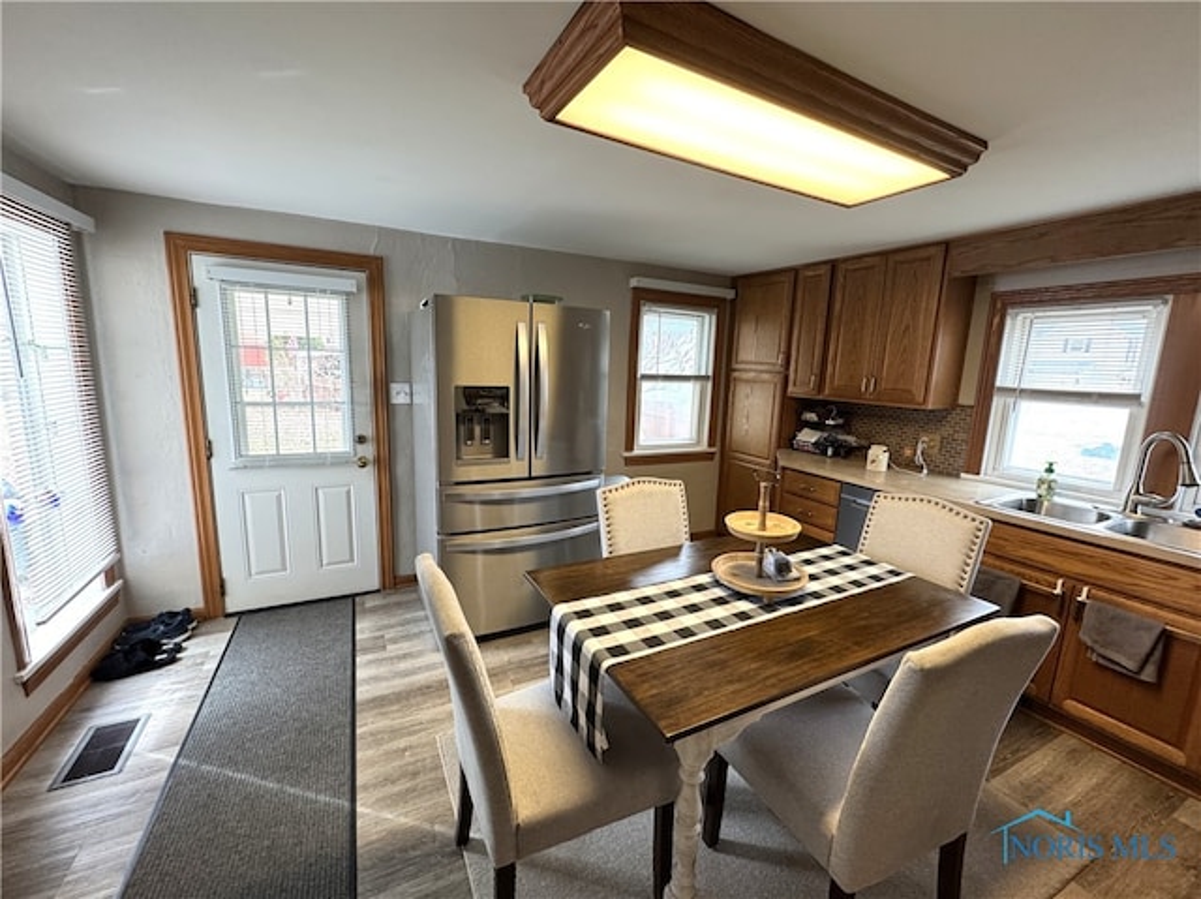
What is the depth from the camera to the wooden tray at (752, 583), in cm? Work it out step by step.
Edge pixels: (711, 562), (805, 588)
Physical size across the line of sight ≈ 30.8 cm
Apparent size = √((805 - 711)² + (588 - 562)²) = 98 px
Focal length ≈ 510 px
Depth = focal length · physical size / apparent size = 510 · 30.8 / 98 = 160.3 cm
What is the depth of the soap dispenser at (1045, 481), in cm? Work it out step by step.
Edge pixels: (1049, 461), (1043, 501)
Physical size across the line of sight ≈ 20.2 cm
Apparent size = √((1049 - 1043)² + (501 - 461)²) = 40 px
Depth = focal length · physical size / apparent size = 510 · 20.2 / 40 = 257.6 cm
